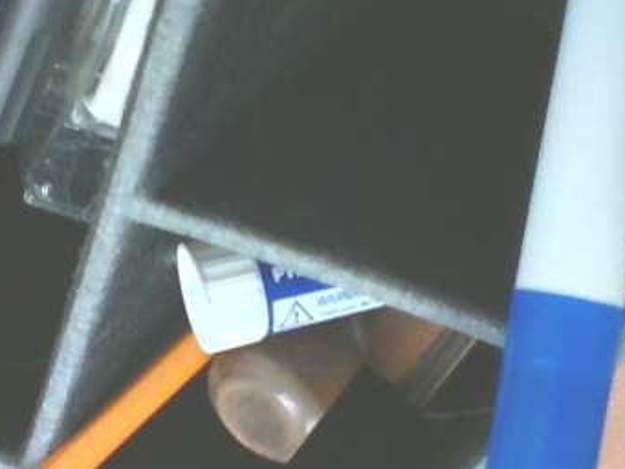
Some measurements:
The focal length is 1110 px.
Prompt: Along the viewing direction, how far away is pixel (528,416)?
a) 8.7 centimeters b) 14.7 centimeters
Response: b)

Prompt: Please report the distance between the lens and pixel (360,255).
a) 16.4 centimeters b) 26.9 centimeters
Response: a)

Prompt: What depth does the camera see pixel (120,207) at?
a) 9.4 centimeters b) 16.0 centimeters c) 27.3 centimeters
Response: b)

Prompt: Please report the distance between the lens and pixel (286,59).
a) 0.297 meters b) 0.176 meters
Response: b)

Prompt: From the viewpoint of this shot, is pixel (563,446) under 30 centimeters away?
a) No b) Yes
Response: b)

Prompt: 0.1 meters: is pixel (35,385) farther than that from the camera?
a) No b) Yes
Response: b)

